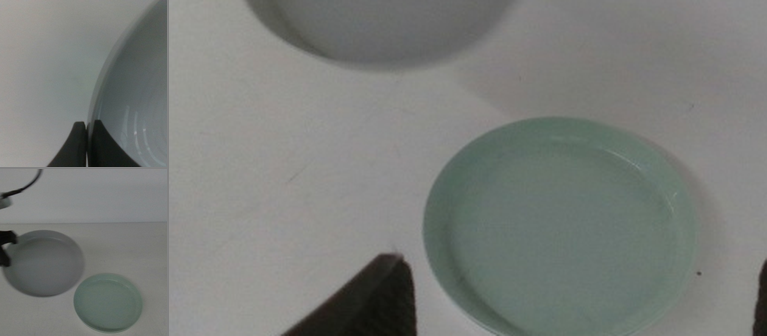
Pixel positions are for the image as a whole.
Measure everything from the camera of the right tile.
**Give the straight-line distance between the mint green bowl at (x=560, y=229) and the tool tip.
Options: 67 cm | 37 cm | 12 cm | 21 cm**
37 cm

